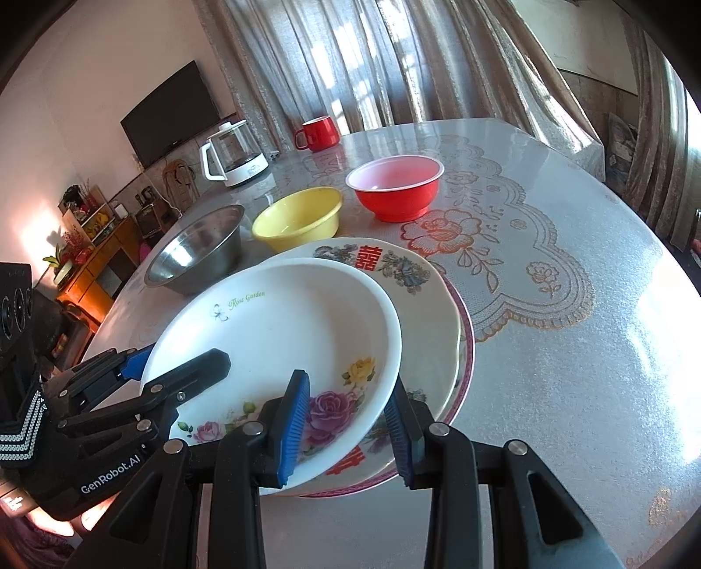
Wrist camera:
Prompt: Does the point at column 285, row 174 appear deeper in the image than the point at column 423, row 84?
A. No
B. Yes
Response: A. No

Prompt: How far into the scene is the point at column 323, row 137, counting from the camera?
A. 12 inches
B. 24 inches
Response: B. 24 inches

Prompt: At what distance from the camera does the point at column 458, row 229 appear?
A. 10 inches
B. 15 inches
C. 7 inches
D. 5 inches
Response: A. 10 inches

